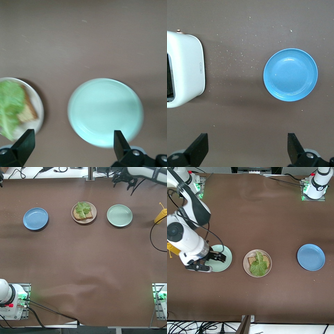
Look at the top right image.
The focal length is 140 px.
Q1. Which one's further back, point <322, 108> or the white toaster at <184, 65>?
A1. point <322, 108>

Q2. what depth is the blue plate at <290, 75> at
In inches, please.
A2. Looks like 19.9 inches.

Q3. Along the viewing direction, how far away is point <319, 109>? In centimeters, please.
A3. Maybe 53.2 centimeters.

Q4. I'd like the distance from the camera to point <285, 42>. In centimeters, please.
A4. I'd say 49.0 centimeters.

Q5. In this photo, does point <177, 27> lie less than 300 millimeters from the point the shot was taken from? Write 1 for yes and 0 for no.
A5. 0

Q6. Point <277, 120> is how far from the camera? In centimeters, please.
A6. I'd say 56.0 centimeters.

